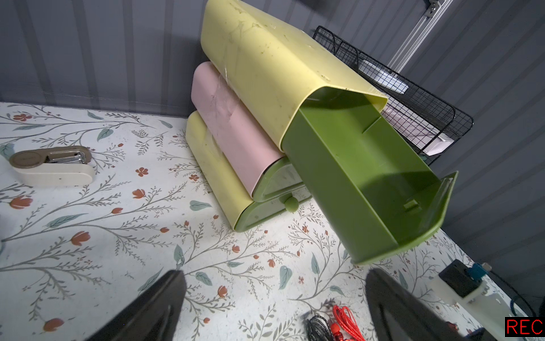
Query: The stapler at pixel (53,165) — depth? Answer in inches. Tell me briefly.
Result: 8.8 inches from the camera.
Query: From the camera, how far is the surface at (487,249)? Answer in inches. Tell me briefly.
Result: It's 21.2 inches away.
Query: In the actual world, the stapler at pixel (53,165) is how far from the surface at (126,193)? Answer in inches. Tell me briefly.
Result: Just about 3.0 inches.
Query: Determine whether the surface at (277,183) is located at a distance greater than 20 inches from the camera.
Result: no
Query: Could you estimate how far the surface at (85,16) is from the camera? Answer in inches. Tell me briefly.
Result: Approximately 11.1 inches.
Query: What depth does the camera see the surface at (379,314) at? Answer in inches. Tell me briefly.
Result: Close to 3.2 inches.
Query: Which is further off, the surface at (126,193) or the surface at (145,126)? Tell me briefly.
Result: It's the surface at (145,126).
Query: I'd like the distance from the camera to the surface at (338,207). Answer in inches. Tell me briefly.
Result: Somewhere near 5.7 inches.
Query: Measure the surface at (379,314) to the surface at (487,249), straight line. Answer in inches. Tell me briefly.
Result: That's roughly 29.1 inches.
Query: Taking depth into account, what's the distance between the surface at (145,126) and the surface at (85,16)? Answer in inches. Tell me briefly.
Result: Just about 6.3 inches.
